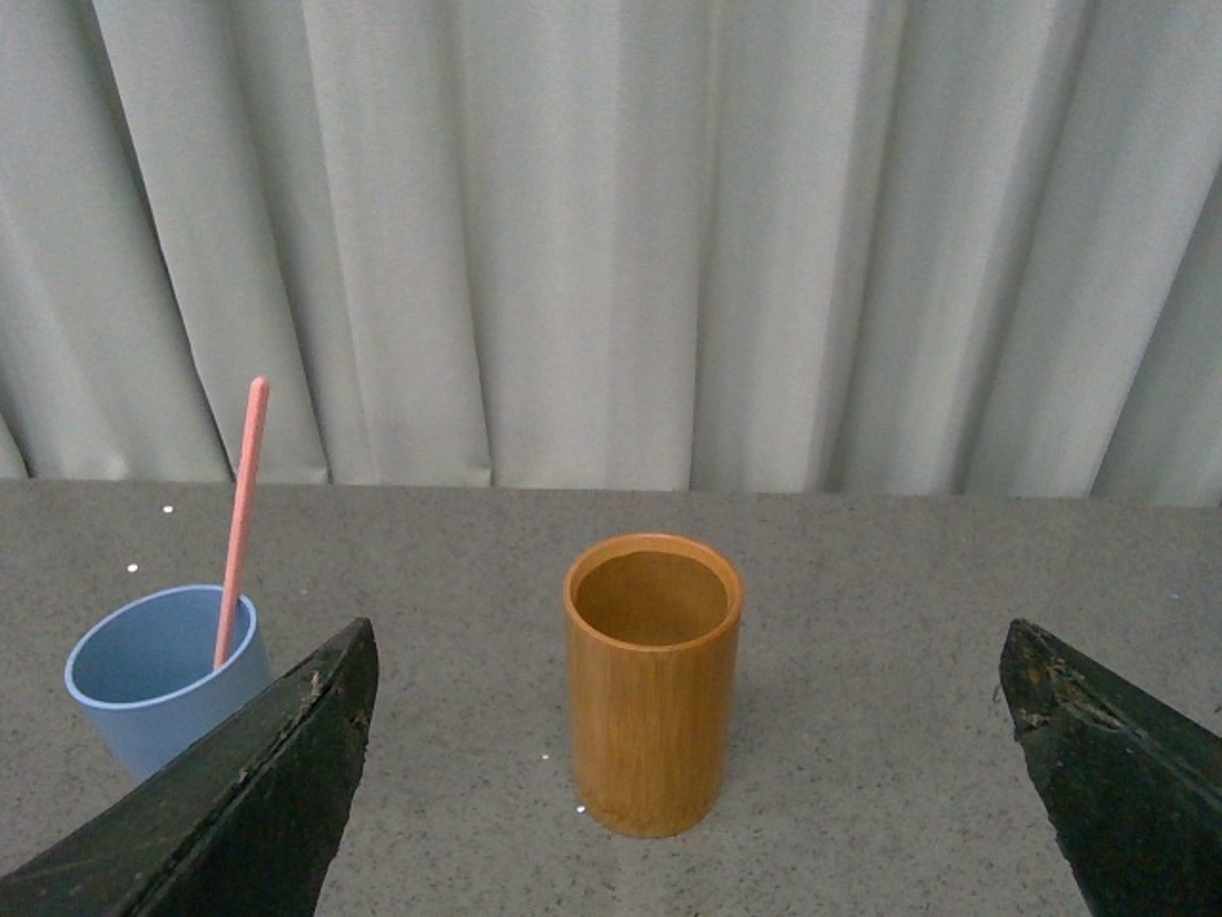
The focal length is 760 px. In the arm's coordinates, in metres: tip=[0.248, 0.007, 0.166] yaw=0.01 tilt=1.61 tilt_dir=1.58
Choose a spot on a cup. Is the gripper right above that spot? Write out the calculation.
Cup: at (652, 600)
Going straight down, the gripper lands: below the picture
Offset right in the picture ≈ 0.007 m
Offset up in the picture ≈ 0.223 m
Picture right, in the arm's axes = (cos(yaw), sin(yaw)) = (cos(0.01), sin(0.01)) = (1.000, 0.010)
Picture up, in the arm's axes = (-sin(yaw), cos(yaw)) = (-0.010, 1.000)
Move = offset right * picture right + offset up * picture up = 0.007 * (1.000, 0.010) + 0.223 * (-0.010, 1.000) = (0.005, 0.223) m
Target = tip + move = (0.248, 0.007) + (0.005, 0.223) = (0.253, 0.230) m
Length of the move = sqrt(0.005^2 + 0.223^2) = 0.223 m
Lined up (within 0.02 m)? 0.223 >= 0.02, so no
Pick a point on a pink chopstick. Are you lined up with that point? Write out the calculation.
Pink chopstick: at (256, 405)
Going straight down, the gripper lands: below the picture
Offset right in the picture ≈ -0.178 m
Offset up in the picture ≈ 0.250 m
Picture right, in the arm's axes = (cos(yaw), sin(yaw)) = (cos(0.01), sin(0.01)) = (1.000, 0.010)
Picture up, in the arm's axes = (-sin(yaw), cos(yaw)) = (-0.010, 1.000)
Move = offset right * picture right + offset up * picture up = -0.178 * (1.000, 0.010) + 0.250 * (-0.010, 1.000) = (-0.180, 0.248) m
Target = tip + move = (0.248, 0.007) + (-0.180, 0.248) = (0.068, 0.255) m
Length of the move = sqrt((-0.180)^2 + 0.248^2) = 0.306 m
Lined up (within 0.02 m)? 0.306 >= 0.02, so no
